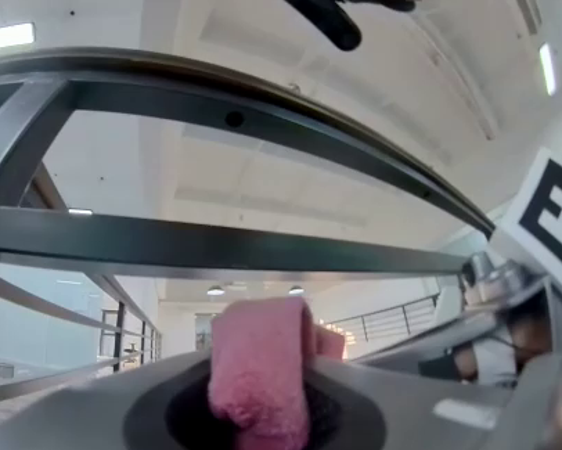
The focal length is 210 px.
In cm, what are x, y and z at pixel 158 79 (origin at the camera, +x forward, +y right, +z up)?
(18.0, -12.5, 16.3)

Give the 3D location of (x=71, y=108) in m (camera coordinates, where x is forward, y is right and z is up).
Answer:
(0.140, -0.213, 0.132)

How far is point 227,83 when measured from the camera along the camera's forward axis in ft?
0.699

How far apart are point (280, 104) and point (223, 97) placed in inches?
2.77

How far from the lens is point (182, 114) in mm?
209

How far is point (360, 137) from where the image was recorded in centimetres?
29.6

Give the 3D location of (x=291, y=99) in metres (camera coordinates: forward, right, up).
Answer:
(0.247, 0.017, 0.158)

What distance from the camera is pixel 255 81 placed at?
0.234m

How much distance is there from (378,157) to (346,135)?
6.2cm

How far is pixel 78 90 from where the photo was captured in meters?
0.141

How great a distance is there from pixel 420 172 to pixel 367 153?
14.7 centimetres

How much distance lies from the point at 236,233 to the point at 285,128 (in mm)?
166

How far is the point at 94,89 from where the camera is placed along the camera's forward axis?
15.3 cm

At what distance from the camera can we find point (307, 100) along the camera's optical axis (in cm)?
26.5

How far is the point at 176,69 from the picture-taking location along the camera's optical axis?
0.190 metres

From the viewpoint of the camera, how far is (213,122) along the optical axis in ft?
0.739

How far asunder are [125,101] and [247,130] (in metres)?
0.147
